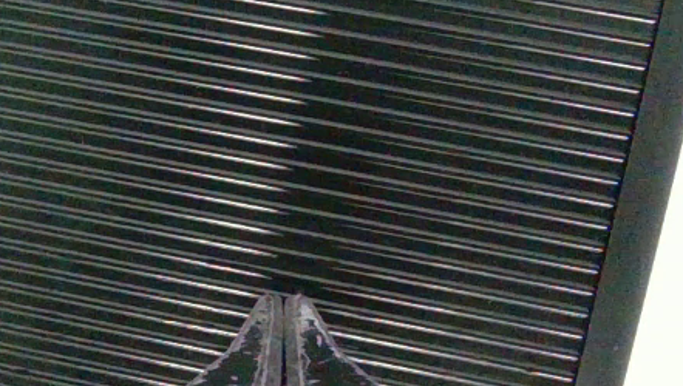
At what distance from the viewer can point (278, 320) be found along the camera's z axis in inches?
4.97

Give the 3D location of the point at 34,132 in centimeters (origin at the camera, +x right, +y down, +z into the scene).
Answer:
(-7.1, -1.4, 14.9)

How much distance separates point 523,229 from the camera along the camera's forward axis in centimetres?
15.2

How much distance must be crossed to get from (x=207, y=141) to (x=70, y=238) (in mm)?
39

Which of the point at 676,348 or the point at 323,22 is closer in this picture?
the point at 323,22

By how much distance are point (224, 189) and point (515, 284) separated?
0.068m

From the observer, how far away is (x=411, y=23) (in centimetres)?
15.2

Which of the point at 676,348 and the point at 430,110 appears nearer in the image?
the point at 430,110

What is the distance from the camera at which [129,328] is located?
14.8cm

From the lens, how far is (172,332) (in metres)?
0.149

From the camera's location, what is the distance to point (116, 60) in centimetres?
15.0

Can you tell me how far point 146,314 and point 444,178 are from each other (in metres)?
0.074

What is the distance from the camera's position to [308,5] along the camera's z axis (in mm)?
151

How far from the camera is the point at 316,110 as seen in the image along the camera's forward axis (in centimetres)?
15.0

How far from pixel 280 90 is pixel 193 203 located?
3.2 cm

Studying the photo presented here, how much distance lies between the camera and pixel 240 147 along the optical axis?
150 millimetres

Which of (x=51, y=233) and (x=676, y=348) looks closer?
(x=51, y=233)

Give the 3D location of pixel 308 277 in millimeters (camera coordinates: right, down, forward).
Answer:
(-8, 19, 149)

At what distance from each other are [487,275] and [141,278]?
7.8 cm

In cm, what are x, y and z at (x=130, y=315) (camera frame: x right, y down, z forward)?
(-4.9, 2.8, 14.9)

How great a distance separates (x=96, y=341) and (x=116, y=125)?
0.050m
